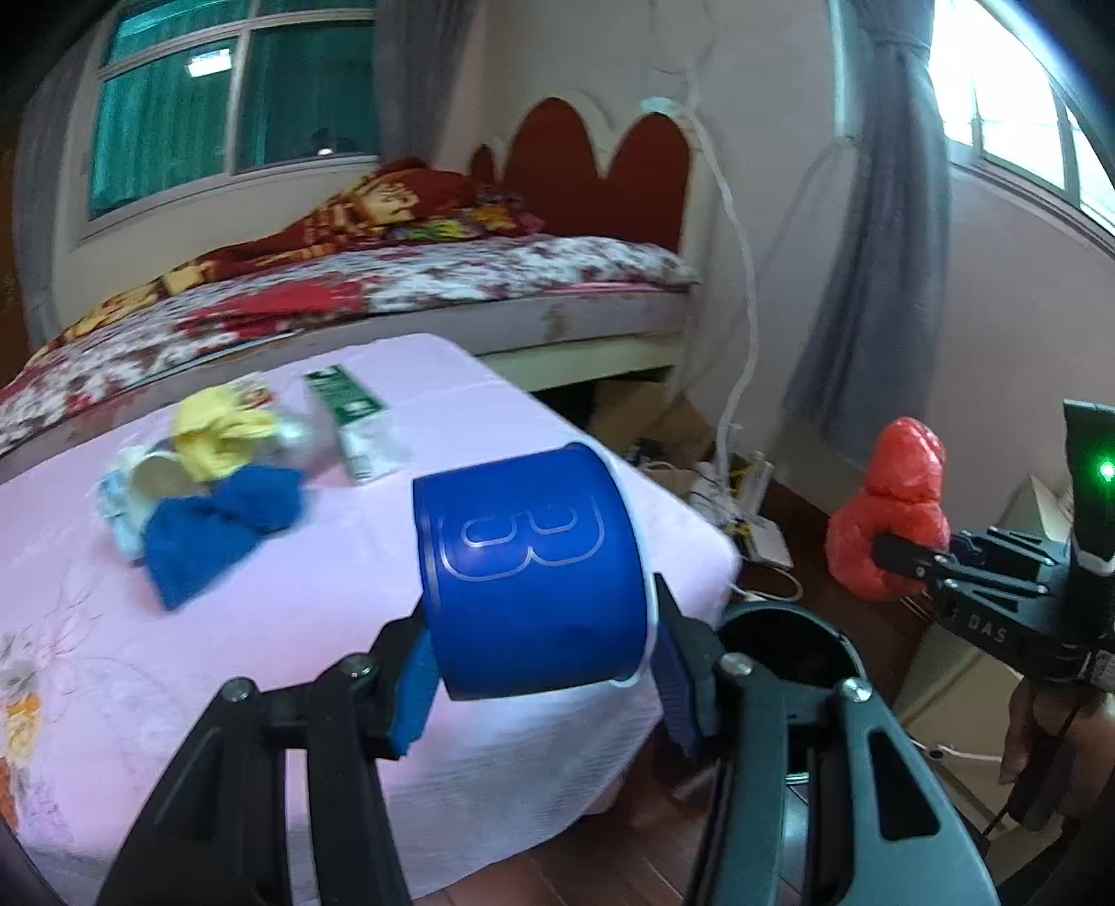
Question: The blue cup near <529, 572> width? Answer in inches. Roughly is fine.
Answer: 2 inches

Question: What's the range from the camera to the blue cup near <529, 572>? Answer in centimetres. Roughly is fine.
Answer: 9 centimetres

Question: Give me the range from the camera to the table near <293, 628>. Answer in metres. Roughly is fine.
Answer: 0.19 metres

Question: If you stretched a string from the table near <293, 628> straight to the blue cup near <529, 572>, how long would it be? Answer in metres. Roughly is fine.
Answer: 0.18 metres

